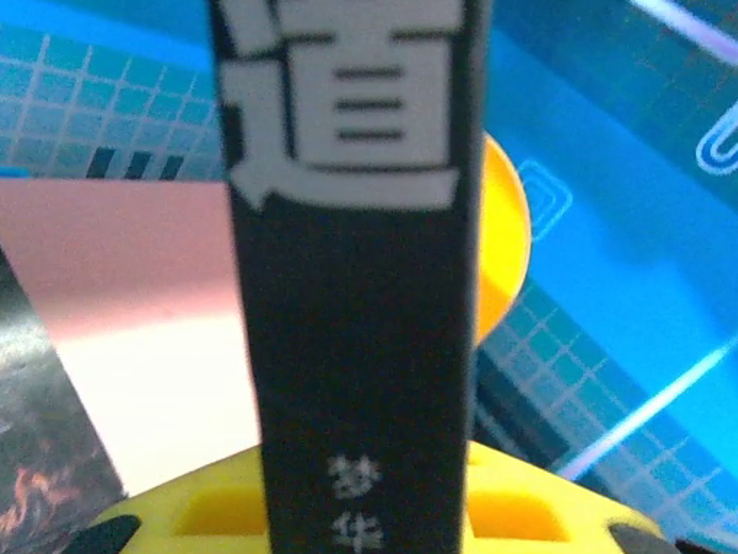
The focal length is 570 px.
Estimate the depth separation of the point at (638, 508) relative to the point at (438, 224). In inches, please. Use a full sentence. How much farther the point at (638, 508) is than the point at (438, 224) from the camera: 22.7 inches.
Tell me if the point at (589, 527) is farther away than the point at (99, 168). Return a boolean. False
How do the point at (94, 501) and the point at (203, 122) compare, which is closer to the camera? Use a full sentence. Of the point at (94, 501) and the point at (203, 122), the one in front from the camera's view is the point at (94, 501).
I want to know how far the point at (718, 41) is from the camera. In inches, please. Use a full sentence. In camera coordinates, the point at (718, 41) has a depth of 20.7 inches.
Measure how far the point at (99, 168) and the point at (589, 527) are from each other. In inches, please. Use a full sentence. Between the point at (99, 168) and the point at (589, 527), the distance is 24.5 inches.
